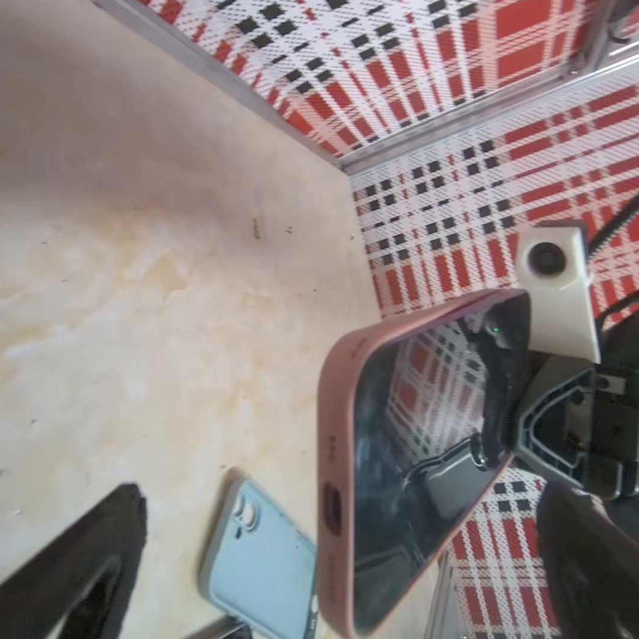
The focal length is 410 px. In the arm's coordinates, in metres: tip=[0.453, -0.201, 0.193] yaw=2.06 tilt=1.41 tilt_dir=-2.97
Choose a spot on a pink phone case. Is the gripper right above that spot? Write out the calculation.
Pink phone case: at (333, 480)
Going straight down, the gripper lands at: (336, 511)
Offset right in the picture ~ -0.002 m
Offset up in the picture ~ 0.005 m
Picture right, in the arm's axes = (cos(yaw), sin(yaw)) = (cos(2.06), sin(2.06)) = (-0.470, 0.883)
Picture up, in the arm's axes = (-sin(yaw), cos(yaw)) = (-0.883, -0.470)
Move = offset right * picture right + offset up * picture up = -0.002 * (-0.470, 0.883) + 0.005 * (-0.883, -0.470) = (-0.003, -0.004) m
Target = tip + move = (0.453, -0.201) + (-0.003, -0.004) = (0.450, -0.205) m
Length of the move = sqrt((-0.003)**2 + (-0.004)**2) = 0.005 m
Lined up (within 0.02 m)? 0.005 < 0.02, so yes
